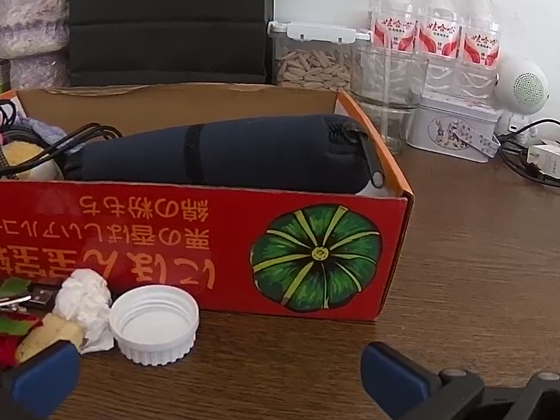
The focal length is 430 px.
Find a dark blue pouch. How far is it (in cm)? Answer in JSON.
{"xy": [221, 154], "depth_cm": 17.1}
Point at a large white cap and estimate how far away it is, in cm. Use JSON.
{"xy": [157, 325], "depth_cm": 19.3}
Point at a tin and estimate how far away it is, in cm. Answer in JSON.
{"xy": [457, 127], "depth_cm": 43.2}
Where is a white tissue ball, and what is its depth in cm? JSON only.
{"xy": [87, 299], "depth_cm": 19.4}
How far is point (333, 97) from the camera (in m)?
0.367
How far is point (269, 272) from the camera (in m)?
0.200
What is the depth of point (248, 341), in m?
0.203
